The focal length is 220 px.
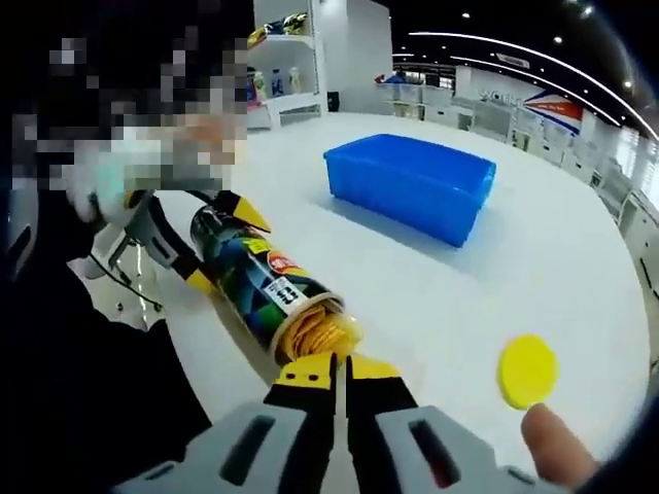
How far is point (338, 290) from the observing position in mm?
211

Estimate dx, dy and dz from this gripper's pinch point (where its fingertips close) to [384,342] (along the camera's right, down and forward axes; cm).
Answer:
(2.5, 2.3, 3.9)

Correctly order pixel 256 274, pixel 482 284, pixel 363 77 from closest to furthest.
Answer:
pixel 256 274 < pixel 482 284 < pixel 363 77

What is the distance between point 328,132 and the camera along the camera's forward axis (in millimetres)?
750

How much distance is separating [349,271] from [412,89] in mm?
2674

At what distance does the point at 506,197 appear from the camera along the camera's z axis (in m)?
0.330

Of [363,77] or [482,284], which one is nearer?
[482,284]

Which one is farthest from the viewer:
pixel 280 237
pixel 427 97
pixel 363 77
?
pixel 363 77

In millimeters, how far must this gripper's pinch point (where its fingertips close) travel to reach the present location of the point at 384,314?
65

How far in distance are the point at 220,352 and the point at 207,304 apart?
0.216 feet

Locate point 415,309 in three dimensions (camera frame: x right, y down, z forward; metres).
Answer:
(0.069, 0.056, 0.187)

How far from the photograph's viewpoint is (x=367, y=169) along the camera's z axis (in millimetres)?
263

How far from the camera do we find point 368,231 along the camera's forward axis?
277 mm

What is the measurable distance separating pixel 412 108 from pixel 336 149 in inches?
99.39

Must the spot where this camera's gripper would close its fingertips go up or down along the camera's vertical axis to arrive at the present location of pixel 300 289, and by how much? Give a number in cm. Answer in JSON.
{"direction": "up", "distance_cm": 3.0}

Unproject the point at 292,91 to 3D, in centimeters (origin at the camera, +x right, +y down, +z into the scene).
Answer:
(-28.4, -93.1, 102.0)

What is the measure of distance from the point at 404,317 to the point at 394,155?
0.317 m

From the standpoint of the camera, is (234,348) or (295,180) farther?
(295,180)

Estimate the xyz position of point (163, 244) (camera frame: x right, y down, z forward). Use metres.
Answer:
(-0.171, -0.004, 0.158)

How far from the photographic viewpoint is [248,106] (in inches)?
36.80

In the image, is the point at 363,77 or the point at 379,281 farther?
the point at 363,77

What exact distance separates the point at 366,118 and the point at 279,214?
35.96 inches

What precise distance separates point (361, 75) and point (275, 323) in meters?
3.153

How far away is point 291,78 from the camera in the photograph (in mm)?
954

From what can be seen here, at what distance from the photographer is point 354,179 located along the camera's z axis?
0.953 ft

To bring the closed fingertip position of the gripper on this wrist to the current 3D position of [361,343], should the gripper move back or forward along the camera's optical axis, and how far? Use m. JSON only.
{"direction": "forward", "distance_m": 0.040}

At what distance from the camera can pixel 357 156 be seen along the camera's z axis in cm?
34.8
